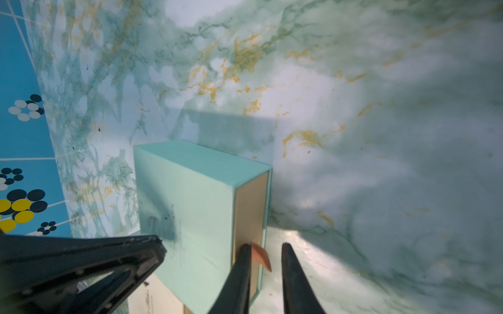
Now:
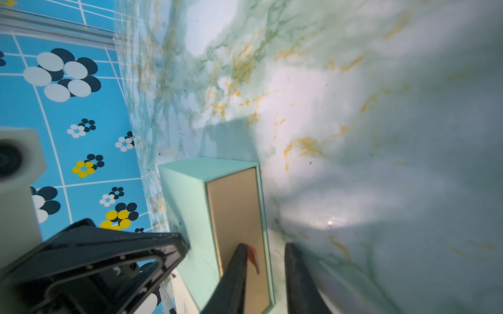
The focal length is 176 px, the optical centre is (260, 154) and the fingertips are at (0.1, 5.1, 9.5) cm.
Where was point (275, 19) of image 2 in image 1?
[291, 20]
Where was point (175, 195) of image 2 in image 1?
[163, 187]
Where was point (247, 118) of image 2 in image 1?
[245, 105]
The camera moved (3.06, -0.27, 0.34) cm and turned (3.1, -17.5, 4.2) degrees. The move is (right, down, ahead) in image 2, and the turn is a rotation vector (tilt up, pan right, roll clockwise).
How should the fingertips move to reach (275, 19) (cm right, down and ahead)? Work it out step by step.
Match in image 1: (291, 20)
Lens distortion: small
Without the rotation = (291, 20) rotated by (-3.1, 17.5, -4.2) degrees = (338, 19)
Disparity in x = 338 - 275 = 63 px
Pixels from centre = 338 - 260 = 78 px
Depth = (focal length * move right - pixels from centre * move ahead) / disparity = (176 * 3.06 - 78 * 0.34) / 63 = (538.56 - 26.52) / 63 = 512.04 / 63 = 8.1 cm
Right of the camera ~ 0.7 cm
Down from the camera ~ -5.8 cm
Offset = (right, down, depth) - fingertips = (0.7, -5.8, 8.1) - (0.1, 5.1, 9.5) = (0.6, -10.9, -1.4) cm
Between the fingers? no
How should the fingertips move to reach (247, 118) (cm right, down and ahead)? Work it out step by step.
Match in image 1: (245, 105)
Lens distortion: small
Without the rotation = (245, 105) rotated by (-3.1, 17.5, -4.2) degrees = (296, 114)
Disparity in x = 296 - 247 = 49 px
Pixels from centre = 296 - 260 = 36 px
Depth = (focal length * move right - pixels from centre * move ahead) / disparity = (176 * 3.06 - 36 * 0.34) / 49 = (538.56 - 12.24) / 49 = 526.32 / 49 = 10.7 cm
Right of the camera = (x - centre x) * depth / focal length = (247 - 260) * 10.7 / 176 = -0.8 cm
Down from the camera = (y - centre y) * depth / focal length = (118 - 154) * 10.7 / 176 = -2.2 cm
Offset = (right, down, depth) - fingertips = (-0.8, -2.2, 10.7) - (0.1, 5.1, 9.5) = (-0.9, -7.3, 1.2) cm
Between the fingers? no
